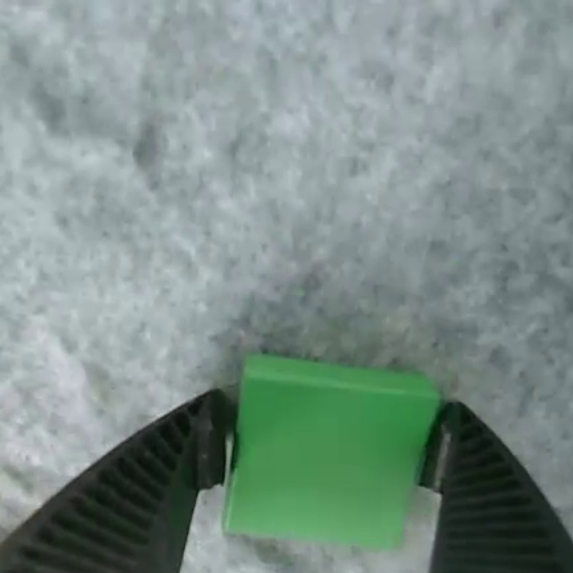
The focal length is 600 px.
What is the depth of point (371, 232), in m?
0.108
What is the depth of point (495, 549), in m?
0.085
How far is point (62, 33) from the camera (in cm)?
9.8
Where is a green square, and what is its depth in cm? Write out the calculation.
Position in the image: (331, 437)
Opposite edges: (235, 442), (420, 465)
Size in pixels = sqrt((420 - 235)^2 + (465 - 442)^2) = 186 px
Real size: about 3.6 cm
Distance = focal length * real size / size in pixels = 600 * 3.6 / 186 = 11.6 cm
